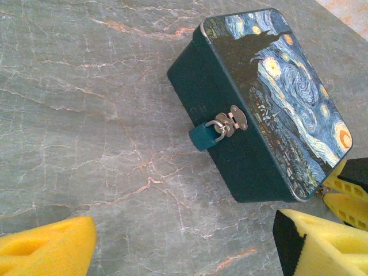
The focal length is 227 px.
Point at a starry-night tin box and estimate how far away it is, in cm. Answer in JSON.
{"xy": [276, 98], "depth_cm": 20.1}
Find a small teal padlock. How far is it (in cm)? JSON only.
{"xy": [202, 137], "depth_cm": 22.3}
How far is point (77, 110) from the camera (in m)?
0.19
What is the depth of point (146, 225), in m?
0.19
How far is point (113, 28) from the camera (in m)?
0.23
